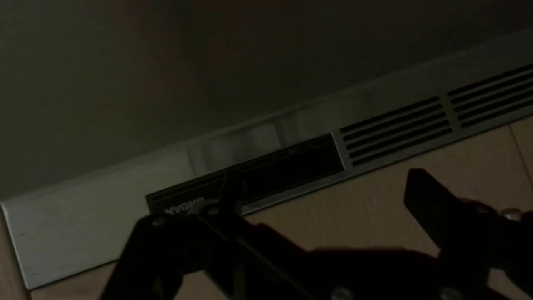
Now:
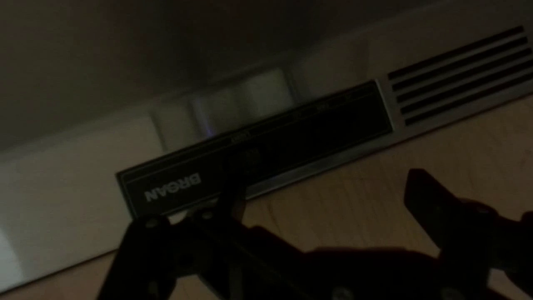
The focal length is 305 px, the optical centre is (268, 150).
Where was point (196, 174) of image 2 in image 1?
[202, 197]
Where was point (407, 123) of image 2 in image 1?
[354, 164]
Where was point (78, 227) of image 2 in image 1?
[117, 233]
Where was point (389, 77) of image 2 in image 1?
[341, 131]
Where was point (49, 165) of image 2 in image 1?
[101, 188]
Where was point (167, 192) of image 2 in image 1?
[180, 210]
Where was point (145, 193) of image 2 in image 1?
[165, 210]
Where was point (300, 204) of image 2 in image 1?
[275, 221]
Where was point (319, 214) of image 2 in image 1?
[290, 229]
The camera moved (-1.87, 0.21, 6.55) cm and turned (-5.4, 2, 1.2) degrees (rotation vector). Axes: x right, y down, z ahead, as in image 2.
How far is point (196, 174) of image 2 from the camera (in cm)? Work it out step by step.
Match in image 1: (202, 197)
Lens distortion: small
With the camera's turn undone = (202, 197) rotated by (5.4, -2, -1.2) degrees = (192, 170)
Shift in x = 192 - 196 = -4 px, too small to triangulate
Depth: about 15.9 cm
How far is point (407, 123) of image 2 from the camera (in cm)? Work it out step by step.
Match in image 1: (354, 164)
Lens distortion: small
With the camera's turn undone = (354, 164) rotated by (5.4, -2, -1.2) degrees = (343, 134)
Shift in x = 343 - 407 = -64 px
Pixels from centre = 343 - 268 = 75 px
Depth = (focal length * move right - pixels from centre * move ahead) / shift = (305 * (-1.87) - 75 * 6.55) / (-64) = (-570.35 - 491.25) / (-64) = -1061.6 / (-64) = 16.6 cm
